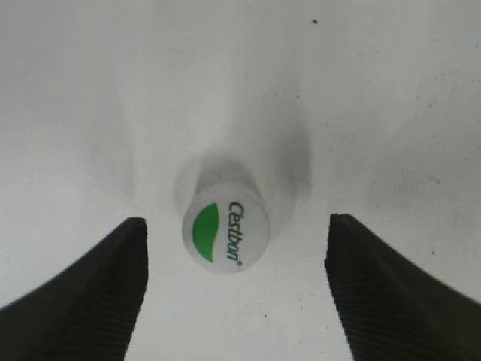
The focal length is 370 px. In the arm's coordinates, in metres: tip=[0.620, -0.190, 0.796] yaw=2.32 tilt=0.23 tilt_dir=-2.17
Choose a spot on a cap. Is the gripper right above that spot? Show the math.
Cap: at (225, 229)
Where the gripper would land: (239, 238)
Error right in the picture ≈ -0.004 m
Error up in the picture ≈ 0.003 m
Picture right, in the arm's axes = (cos(yaw), sin(yaw)) = (cos(2.32), sin(2.32)) = (-0.681, 0.732)
Picture up, in the arm's axes = (-sin(yaw), cos(yaw)) = (-0.732, -0.681)
Move = error right * picture right + error up * picture up = -0.004 * (-0.681, 0.732) + 0.003 * (-0.732, -0.681) = (0.001, -0.005) m
Target = tip + move = (0.620, -0.190) + (0.001, -0.005) = (0.621, -0.195) m
Distance to move = sqrt(0.001^2 + (-0.005)^2) = 0.005 m
Lined up (within 0.02 m)? 0.005 < 0.02, so yes
